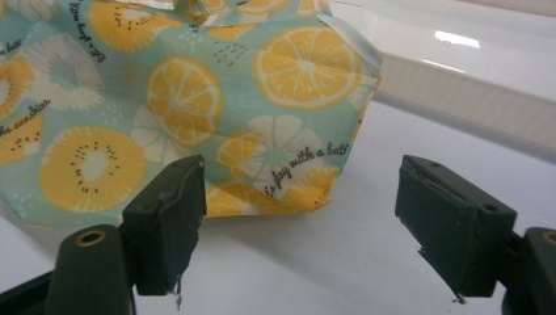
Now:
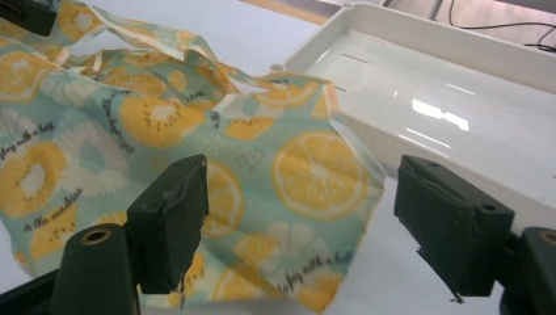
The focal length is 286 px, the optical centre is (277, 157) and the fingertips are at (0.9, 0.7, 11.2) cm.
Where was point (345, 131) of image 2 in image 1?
[336, 22]
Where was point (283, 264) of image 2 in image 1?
[269, 160]
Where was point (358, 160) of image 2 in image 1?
[351, 47]
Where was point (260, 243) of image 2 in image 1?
[242, 142]
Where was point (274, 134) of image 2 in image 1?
[256, 31]
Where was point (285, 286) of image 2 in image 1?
[272, 187]
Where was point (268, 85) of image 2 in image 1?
out of view
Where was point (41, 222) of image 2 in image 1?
[2, 132]
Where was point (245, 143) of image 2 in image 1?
[224, 40]
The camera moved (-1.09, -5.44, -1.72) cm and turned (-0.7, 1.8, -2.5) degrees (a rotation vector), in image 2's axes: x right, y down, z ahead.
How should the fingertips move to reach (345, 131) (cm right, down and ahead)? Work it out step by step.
In image 1: (336, 22)
Lens distortion: small
Corrected for the turn = (336, 22) rotated by (0.7, -1.8, 2.5) degrees = (333, 21)
Disparity in y = 21 - 131 = -110 px
Pixels from centre = 21 - 157 = -136 px
Depth = (focal length * move down - pixels from centre * move ahead) / disparity = (286 * (-5.44) - (-136) * (-1.72)) / (-110) = (-1555.84 - 233.92) / (-110) = -1789.76 / (-110) = 16.3 cm
Right of the camera = (x - centre x) * depth / focal length = (345 - 277) * 16.3 / 286 = 3.9 cm
Down from the camera = (y - centre y) * depth / focal length = (131 - 157) * 16.3 / 286 = -1.5 cm
From the fingertips = (right, down, depth) - fingertips = (3.9, -1.5, 16.3) - (0.9, 0.7, 11.2) = (3.0, -2.2, 5.1) cm
Between the fingers? no
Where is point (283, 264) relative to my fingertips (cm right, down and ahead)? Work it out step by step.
In image 1: (269, 160)
Lens distortion: small
Corrected for the turn = (269, 160) rotated by (0.7, -1.8, 2.5) degrees = (260, 156)
Disparity in y = 156 - 264 = -108 px
Pixels from centre = 156 - 157 = -1 px
Depth = (focal length * move down - pixels from centre * move ahead) / disparity = (286 * (-5.44) - (-1) * (-1.72)) / (-108) = (-1555.84 - 1.72) / (-108) = -1557.56 / (-108) = 14.4 cm
Right of the camera = (x - centre x) * depth / focal length = (283 - 277) * 14.4 / 286 = 0.3 cm
Down from the camera = (y - centre y) * depth / focal length = (264 - 157) * 14.4 / 286 = 5.4 cm
From the fingertips = (right, down, depth) - fingertips = (0.3, 5.4, 14.4) - (0.9, 0.7, 11.2) = (-0.6, 4.7, 3.2) cm
Between the fingers? no
